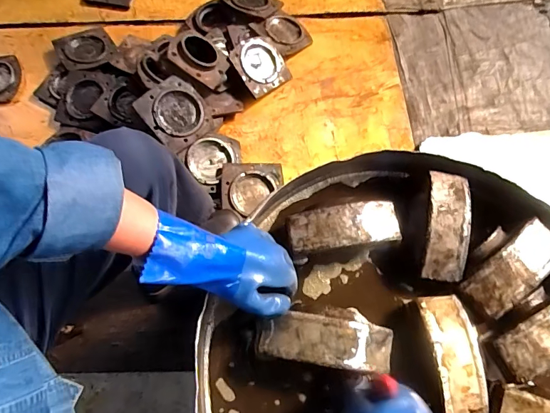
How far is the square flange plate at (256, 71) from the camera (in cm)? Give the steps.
Edge pixels: (244, 40), (275, 89)
Actual span ≈ 18.0 cm
Span in the image = sqrt((275 - 244)^2 + (89 - 40)^2) = 58 px
Focal length ≈ 400 px
Depth = focal length * actual span / span in the image = 400 * 18.0 / 58 = 124.1 cm
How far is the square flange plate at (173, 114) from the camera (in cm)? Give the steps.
Edge pixels: (154, 86), (192, 143)
Actual span ≈ 18.1 cm
Span in the image = sqrt((192 - 154)^2 + (143 - 86)^2) = 69 px
Depth = focal length * actual span / span in the image = 400 * 18.1 / 69 = 104.9 cm
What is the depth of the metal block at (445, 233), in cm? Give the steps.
Edge pixels: (452, 174), (443, 282)
Actual span ≈ 15.8 cm
Span in the image = sqrt((452 - 443)^2 + (282 - 174)^2) = 108 px
Depth = focal length * actual span / span in the image = 400 * 15.8 / 108 = 58.5 cm
